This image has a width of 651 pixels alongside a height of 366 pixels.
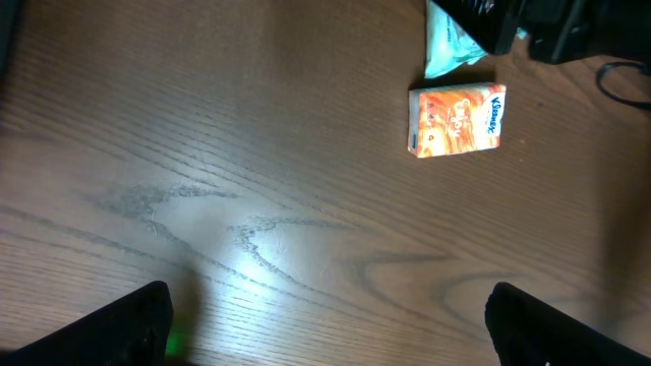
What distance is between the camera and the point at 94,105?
0.792 ft

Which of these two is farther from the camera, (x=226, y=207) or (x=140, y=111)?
(x=226, y=207)

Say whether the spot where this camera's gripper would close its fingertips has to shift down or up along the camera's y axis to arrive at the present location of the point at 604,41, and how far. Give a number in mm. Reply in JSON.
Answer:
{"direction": "up", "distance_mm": 106}

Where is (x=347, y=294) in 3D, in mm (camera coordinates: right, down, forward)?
(19, 110, 327)

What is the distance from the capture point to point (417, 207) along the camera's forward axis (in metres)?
0.310

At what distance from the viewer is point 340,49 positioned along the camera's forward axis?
25.6 cm

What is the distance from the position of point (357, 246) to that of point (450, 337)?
0.164 meters

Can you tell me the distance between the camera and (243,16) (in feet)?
0.785

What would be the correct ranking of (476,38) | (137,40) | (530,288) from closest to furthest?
1. (476,38)
2. (137,40)
3. (530,288)

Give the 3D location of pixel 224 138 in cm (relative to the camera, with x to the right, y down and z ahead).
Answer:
(-8.3, -3.6, 26.4)

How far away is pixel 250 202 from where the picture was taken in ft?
0.930

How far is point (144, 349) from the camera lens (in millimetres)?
84

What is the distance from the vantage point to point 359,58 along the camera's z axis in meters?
0.261

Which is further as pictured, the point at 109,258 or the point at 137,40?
the point at 109,258

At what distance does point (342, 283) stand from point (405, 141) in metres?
0.148

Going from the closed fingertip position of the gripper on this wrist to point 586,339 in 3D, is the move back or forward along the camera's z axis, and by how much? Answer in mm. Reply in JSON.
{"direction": "back", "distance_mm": 33}

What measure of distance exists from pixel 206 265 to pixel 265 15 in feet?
0.700

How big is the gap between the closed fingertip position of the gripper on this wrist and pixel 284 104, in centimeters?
19.6

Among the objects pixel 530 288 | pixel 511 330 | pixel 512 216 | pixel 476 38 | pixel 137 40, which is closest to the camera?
pixel 511 330

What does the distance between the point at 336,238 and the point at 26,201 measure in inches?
9.86

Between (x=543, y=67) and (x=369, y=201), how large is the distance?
0.632ft

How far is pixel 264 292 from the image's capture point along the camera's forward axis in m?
0.312

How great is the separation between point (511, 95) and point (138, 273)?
1.192 ft

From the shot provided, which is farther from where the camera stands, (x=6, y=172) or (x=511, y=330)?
(x=6, y=172)

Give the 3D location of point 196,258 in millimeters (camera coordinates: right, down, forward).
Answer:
(-116, 66, 291)

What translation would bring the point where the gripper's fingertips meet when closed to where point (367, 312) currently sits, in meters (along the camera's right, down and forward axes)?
(0.042, 0.098, 0.243)

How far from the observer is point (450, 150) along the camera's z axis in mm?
269
